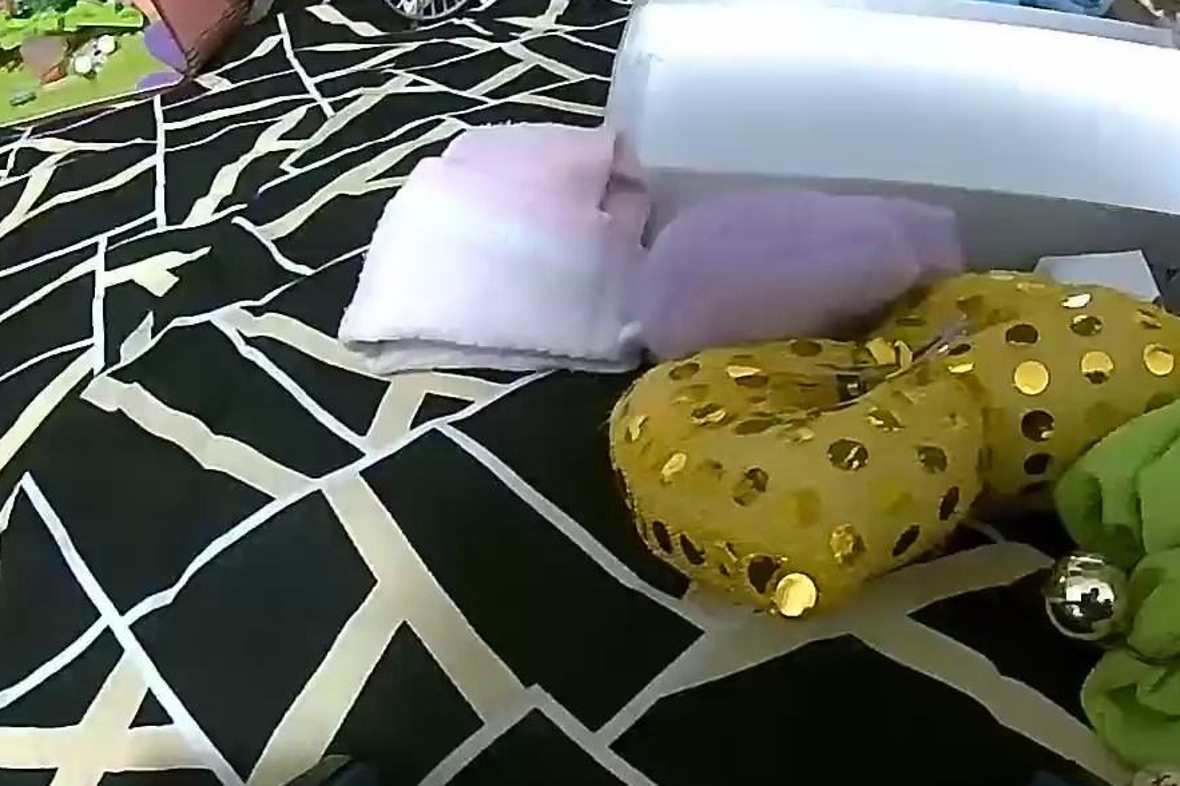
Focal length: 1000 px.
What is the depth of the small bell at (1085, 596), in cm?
15.9
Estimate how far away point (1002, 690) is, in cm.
16.9
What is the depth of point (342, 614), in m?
0.175
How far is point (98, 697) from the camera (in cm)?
15.9
